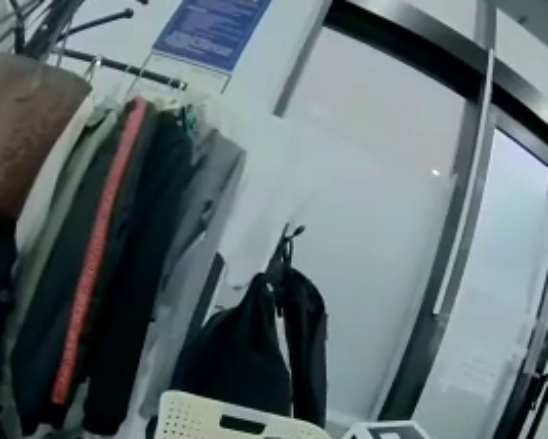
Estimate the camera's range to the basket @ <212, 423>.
352 millimetres
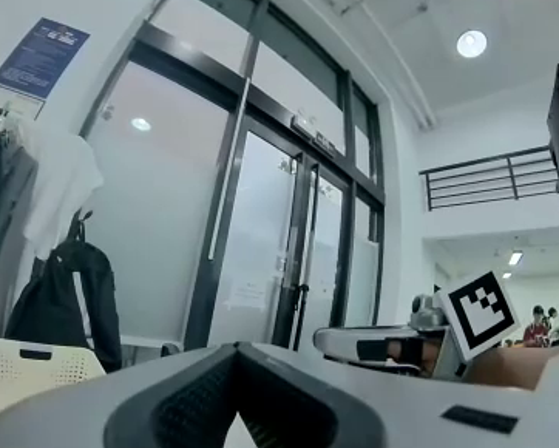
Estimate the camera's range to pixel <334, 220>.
2514 millimetres
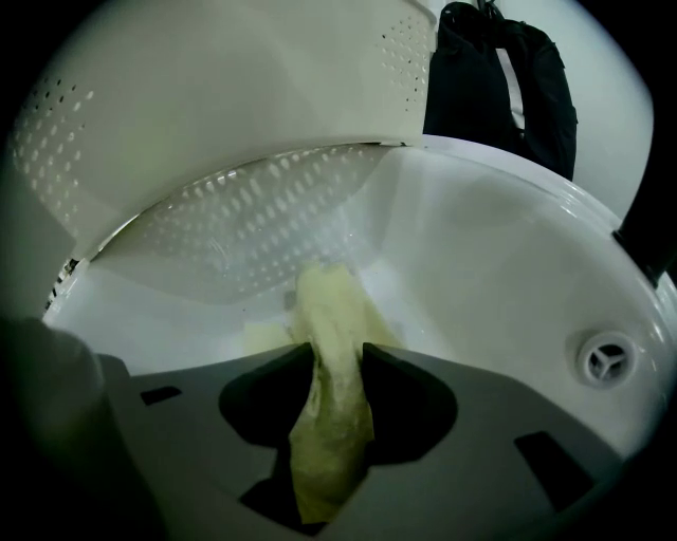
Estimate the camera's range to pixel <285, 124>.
76 millimetres
